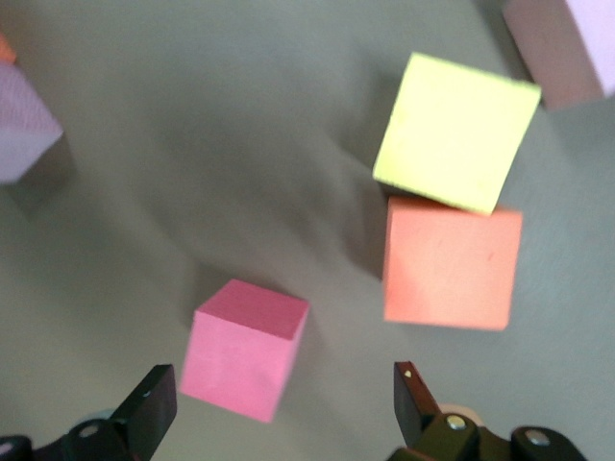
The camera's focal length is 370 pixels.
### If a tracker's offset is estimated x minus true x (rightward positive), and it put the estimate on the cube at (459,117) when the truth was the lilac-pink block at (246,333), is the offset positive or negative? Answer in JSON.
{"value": "positive"}

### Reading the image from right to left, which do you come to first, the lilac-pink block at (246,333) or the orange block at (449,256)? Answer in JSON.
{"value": "the orange block"}

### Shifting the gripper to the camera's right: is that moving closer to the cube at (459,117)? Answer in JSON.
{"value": "yes"}

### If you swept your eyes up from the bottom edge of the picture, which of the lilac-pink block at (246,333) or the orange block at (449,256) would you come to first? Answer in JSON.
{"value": "the lilac-pink block"}

